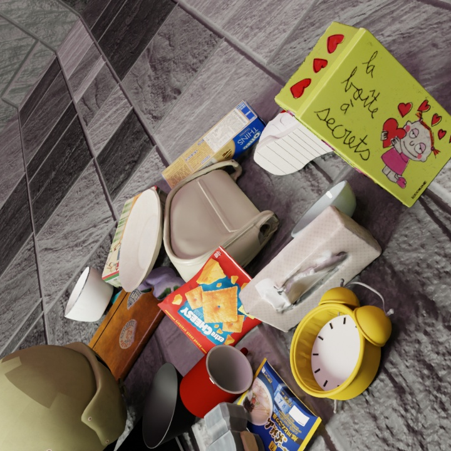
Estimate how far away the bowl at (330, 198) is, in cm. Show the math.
Edges: (292, 230), (356, 206)
True span ≈ 9.4 cm
Apparent span = √((356 - 292)² + (230 - 206)²) = 68 px
Focal length ≈ 570 px
Depth = focal length × true span / apparent span = 570 × 9.4 / 68 = 78.8 cm
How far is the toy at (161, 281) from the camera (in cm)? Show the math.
Edges: (142, 292), (170, 267)
True span ≈ 6.7 cm
Apparent span = √((170 - 142)² + (292 - 267)²) = 38 px
Depth = focal length × true span / apparent span = 570 × 6.7 / 38 = 100.5 cm
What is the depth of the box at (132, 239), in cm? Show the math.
Edges: (155, 185), (123, 289)
True span ≈ 22.2 cm
Apparent span = √((155 - 123)² + (289 - 185)²) = 109 px
Depth = focal length × true span / apparent span = 570 × 22.2 / 109 = 116.1 cm
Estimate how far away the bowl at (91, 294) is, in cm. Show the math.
Edges: (97, 270), (71, 319)
True span ≈ 11.6 cm
Apparent span = √((97 - 71)² + (319 - 270)²) = 55 px
Depth = focal length × true span / apparent span = 570 × 11.6 / 55 = 120.2 cm
